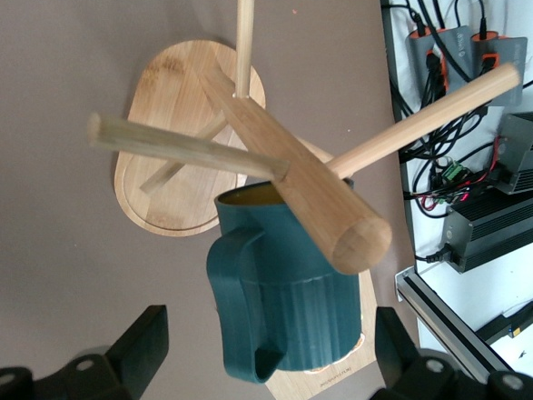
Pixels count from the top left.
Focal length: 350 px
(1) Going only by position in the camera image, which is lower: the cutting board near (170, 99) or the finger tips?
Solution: the finger tips
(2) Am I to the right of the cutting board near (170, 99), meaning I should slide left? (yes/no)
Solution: yes
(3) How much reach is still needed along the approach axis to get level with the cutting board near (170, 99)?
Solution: about 187 millimeters
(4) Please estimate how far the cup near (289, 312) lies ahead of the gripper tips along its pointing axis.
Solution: about 14 millimeters
